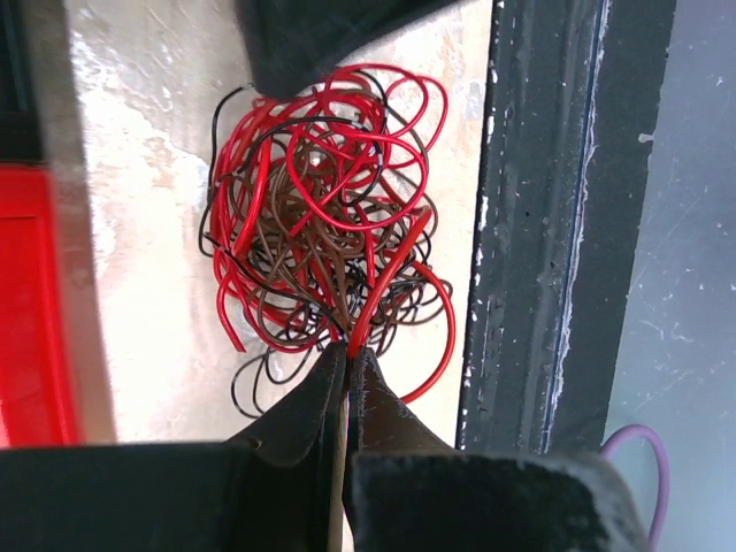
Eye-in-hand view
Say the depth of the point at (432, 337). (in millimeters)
Depth: 247 mm.

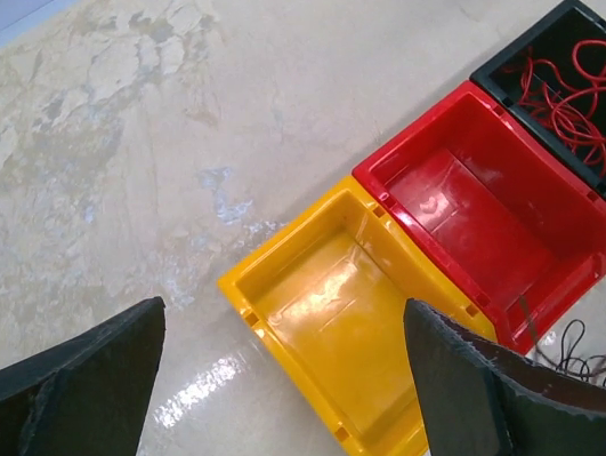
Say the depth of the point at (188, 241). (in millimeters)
Depth: 379 mm.

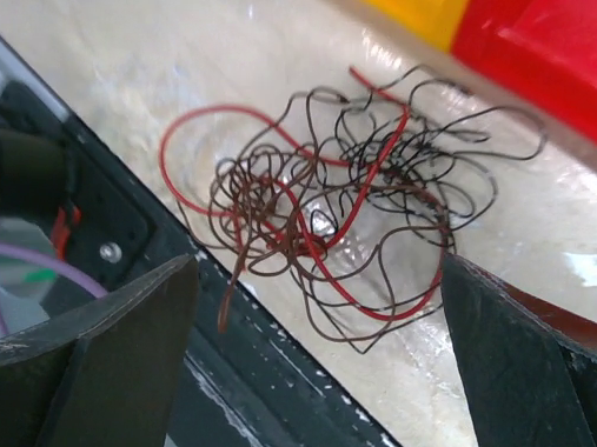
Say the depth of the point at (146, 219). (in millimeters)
Depth: 331 mm.

